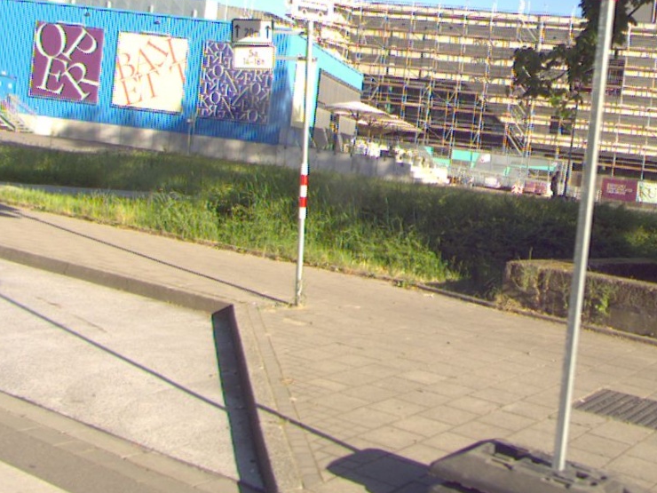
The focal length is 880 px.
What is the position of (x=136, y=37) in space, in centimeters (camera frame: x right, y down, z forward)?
(-1134, -1206, 5399)

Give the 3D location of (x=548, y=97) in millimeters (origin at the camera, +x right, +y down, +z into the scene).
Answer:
(2442, -1595, 9453)

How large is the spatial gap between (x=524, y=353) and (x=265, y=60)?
3.63 metres

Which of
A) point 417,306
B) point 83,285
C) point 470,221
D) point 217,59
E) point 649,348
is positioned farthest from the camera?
point 217,59

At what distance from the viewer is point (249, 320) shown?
774 cm

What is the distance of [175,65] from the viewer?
53.5 m

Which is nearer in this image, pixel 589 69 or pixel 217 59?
pixel 589 69

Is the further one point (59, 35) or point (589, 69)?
point (59, 35)

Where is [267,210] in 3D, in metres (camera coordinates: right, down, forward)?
(-0.81, -0.50, 12.43)

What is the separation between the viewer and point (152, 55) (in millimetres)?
53774

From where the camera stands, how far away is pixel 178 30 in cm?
5342

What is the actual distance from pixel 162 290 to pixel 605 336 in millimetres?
4366

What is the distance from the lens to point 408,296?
9407 mm

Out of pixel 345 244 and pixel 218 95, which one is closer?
pixel 345 244

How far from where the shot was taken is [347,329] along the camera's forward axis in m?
7.51

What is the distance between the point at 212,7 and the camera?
5913cm

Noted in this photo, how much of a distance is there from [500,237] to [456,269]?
1301 mm

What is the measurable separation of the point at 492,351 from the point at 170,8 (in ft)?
184

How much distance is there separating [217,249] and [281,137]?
4123cm

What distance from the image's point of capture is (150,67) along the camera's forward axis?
2120 inches

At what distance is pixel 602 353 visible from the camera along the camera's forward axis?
719cm

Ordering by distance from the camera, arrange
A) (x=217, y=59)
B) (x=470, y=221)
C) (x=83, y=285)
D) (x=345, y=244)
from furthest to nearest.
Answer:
(x=217, y=59)
(x=470, y=221)
(x=345, y=244)
(x=83, y=285)

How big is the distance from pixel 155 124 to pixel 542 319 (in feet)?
157
